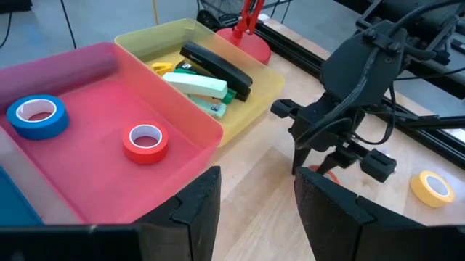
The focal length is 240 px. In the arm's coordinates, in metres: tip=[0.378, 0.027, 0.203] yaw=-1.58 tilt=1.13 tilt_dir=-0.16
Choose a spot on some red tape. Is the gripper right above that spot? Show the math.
Red tape: at (145, 142)
Going straight down, the gripper lands: below the image
Offset right in the image ≈ -0.087 m
Offset up in the image ≈ 0.165 m
Image right, in the arm's axes = (cos(yaw), sin(yaw)) = (cos(-1.58), sin(-1.58)) = (-0.009, -1.000)
Image up, in the arm's axes = (-sin(yaw), cos(yaw)) = (1.000, -0.009)
Move = offset right · image right + offset up · image up = -0.087 · (-0.009, -1.000) + 0.165 · (1.000, -0.009) = (0.166, 0.086) m
New position = tip + move = (0.378, 0.027) + (0.166, 0.086) = (0.544, 0.113) m
Length of the move = √(0.166² + 0.086²) = 0.187 m
Lined up (within 0.02 m)? 0.187 ≥ 0.02, so no
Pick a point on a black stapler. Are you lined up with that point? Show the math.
Black stapler: at (216, 67)
Going straight down, the gripper lands: below the image
Offset right in the image ≈ -0.001 m
Offset up in the image ≈ 0.327 m
Image right, in the arm's axes = (cos(yaw), sin(yaw)) = (cos(-1.58), sin(-1.58)) = (-0.009, -1.000)
Image up, in the arm's axes = (-sin(yaw), cos(yaw)) = (1.000, -0.009)
Move = offset right · image right + offset up · image up = -0.001 · (-0.009, -1.000) + 0.327 · (1.000, -0.009) = (0.327, -0.002) m
New position = tip + move = (0.378, 0.027) + (0.327, -0.002) = (0.705, 0.025) m
Length of the move = √(0.327² + (-0.002)²) = 0.327 m
Lined up (within 0.02 m)? 0.327 ≥ 0.02, so no
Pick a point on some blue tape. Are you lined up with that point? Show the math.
Blue tape: at (37, 115)
Going straight down, the gripper lands: below the image
Offset right in the image ≈ -0.236 m
Offset up in the image ≈ 0.179 m
Image right, in the arm's axes = (cos(yaw), sin(yaw)) = (cos(-1.58), sin(-1.58)) = (-0.009, -1.000)
Image up, in the arm's axes = (-sin(yaw), cos(yaw)) = (1.000, -0.009)
Move = offset right · image right + offset up · image up = -0.236 · (-0.009, -1.000) + 0.179 · (1.000, -0.009) = (0.181, 0.234) m
New position = tip + move = (0.378, 0.027) + (0.181, 0.234) = (0.559, 0.261) m
Length of the move = √(0.181² + 0.234²) = 0.296 m
Lined up (within 0.02 m)? 0.296 ≥ 0.02, so no
